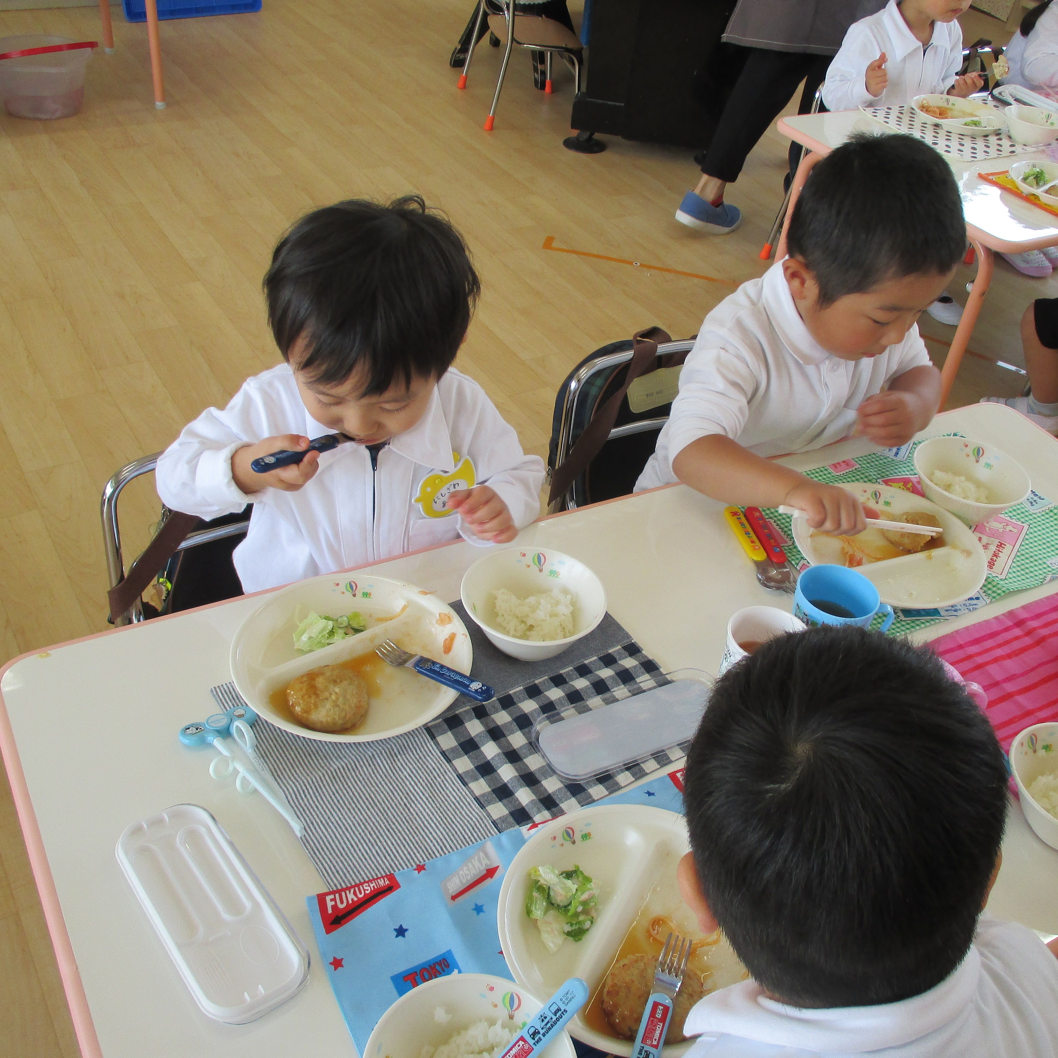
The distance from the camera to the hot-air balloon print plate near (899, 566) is 125 cm.
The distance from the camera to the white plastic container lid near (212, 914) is 87 cm.
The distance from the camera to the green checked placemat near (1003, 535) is 133 cm.
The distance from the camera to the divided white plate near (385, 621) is 110 cm.
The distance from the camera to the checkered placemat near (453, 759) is 101 cm.
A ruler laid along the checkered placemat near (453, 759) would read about 31 cm.
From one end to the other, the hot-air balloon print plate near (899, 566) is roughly 21 cm.
